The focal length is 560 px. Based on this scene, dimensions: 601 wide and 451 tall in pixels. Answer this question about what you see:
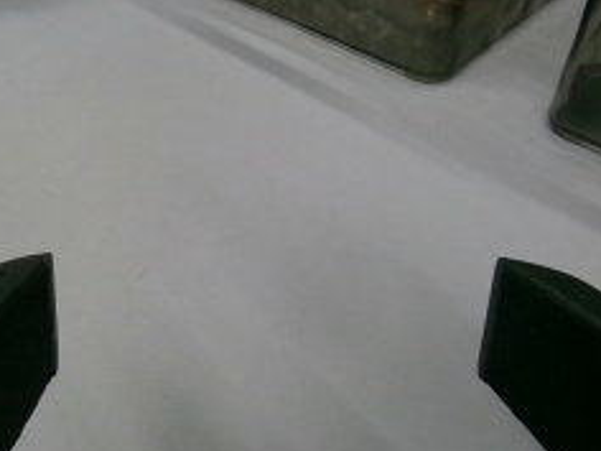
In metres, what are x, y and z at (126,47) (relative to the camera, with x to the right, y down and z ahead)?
(-0.081, -0.083, 0.251)

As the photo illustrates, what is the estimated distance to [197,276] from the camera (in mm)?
162

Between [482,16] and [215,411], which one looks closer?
[215,411]

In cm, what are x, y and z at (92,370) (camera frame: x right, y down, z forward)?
(-5.6, 3.9, 14.2)

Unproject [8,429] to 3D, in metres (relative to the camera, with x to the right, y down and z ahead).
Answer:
(-0.041, 0.029, 0.072)

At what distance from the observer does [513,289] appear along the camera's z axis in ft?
0.309

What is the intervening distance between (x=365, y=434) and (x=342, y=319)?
31 millimetres

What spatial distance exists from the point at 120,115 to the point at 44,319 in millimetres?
149

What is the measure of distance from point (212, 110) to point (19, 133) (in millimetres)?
80

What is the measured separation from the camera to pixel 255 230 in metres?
0.173

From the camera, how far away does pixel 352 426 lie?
5.18 inches

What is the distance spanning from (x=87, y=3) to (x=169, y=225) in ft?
0.573

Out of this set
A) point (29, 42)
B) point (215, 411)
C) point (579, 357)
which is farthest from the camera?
point (29, 42)

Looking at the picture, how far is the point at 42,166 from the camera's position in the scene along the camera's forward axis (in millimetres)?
198

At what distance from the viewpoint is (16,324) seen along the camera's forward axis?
0.074 meters

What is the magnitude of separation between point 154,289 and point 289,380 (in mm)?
49

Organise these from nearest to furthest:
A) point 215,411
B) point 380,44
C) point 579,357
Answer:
point 579,357 → point 215,411 → point 380,44

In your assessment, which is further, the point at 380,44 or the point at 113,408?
the point at 380,44

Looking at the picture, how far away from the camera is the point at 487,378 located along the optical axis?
3.95 inches

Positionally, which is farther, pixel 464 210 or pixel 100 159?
pixel 100 159

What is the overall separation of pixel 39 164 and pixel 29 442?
110mm

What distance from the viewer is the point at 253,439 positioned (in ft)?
0.424

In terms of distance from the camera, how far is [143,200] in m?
0.184
